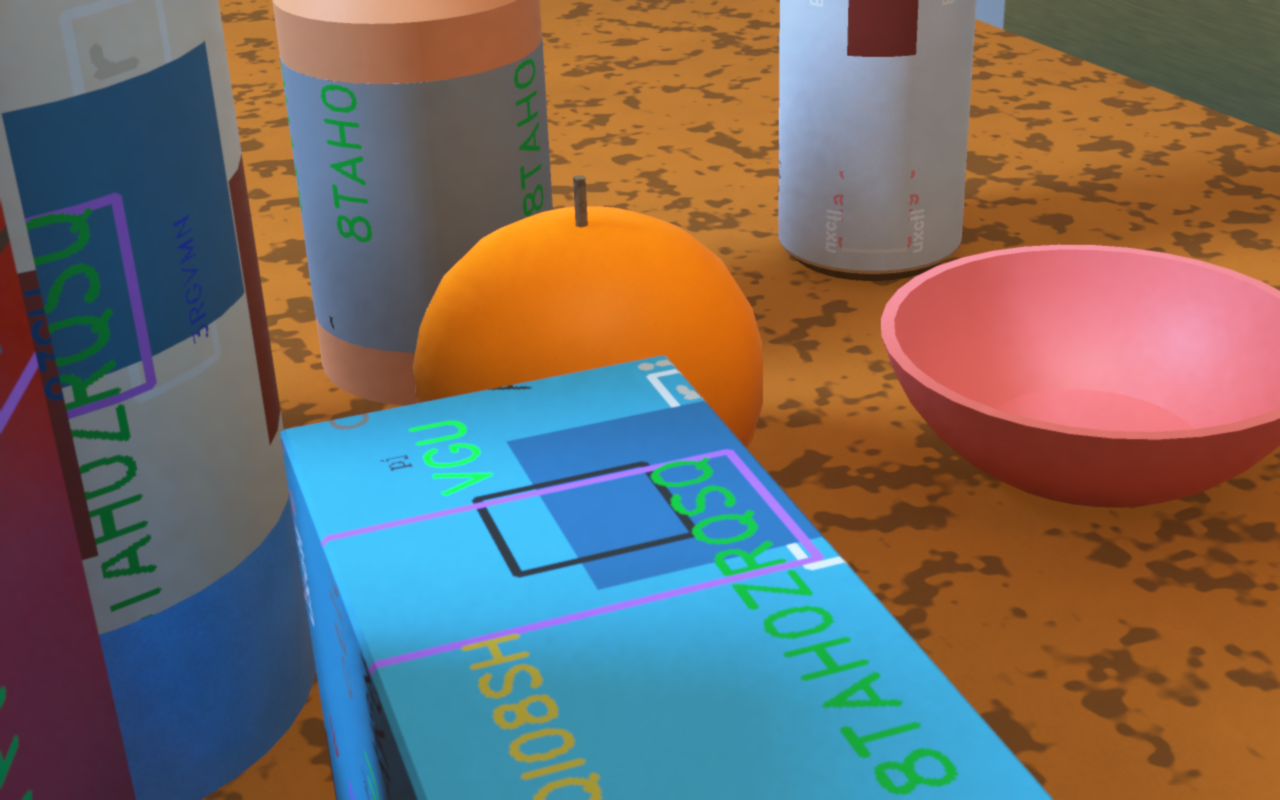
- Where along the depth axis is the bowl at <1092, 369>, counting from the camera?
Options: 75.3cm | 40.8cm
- 40.8cm
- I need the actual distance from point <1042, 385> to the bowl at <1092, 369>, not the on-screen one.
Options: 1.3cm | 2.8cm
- 1.3cm
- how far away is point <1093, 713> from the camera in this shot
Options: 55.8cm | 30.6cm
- 30.6cm
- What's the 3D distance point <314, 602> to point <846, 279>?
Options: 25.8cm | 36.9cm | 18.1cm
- 25.8cm
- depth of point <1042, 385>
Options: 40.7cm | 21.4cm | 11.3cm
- 40.7cm
